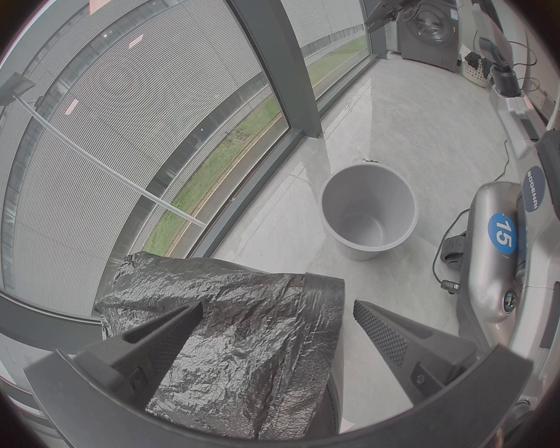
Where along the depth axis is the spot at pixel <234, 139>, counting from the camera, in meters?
The depth is 0.602 meters.
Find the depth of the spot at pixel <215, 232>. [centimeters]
Maybe 66.4 centimeters.
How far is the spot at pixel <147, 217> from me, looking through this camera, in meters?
Approximately 0.477 meters.
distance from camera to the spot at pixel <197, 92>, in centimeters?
Around 40.5 centimeters.
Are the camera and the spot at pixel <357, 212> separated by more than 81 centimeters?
no
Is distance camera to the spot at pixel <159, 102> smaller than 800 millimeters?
yes
